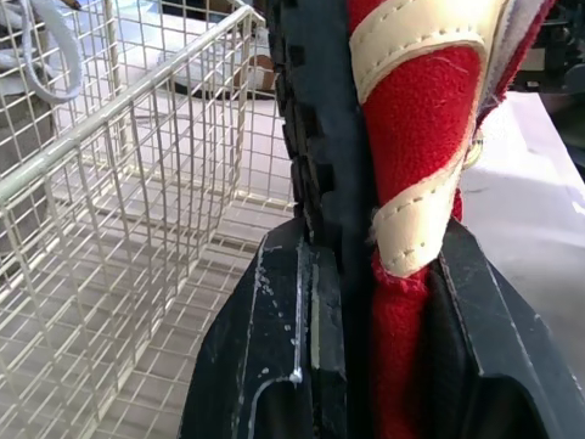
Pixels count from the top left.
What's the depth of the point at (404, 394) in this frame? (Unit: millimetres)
66
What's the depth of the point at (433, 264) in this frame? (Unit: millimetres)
67
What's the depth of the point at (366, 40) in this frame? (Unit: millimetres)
66
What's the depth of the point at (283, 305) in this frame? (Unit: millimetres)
62
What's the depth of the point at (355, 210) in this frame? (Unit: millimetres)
71
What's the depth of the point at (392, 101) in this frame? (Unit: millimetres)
64
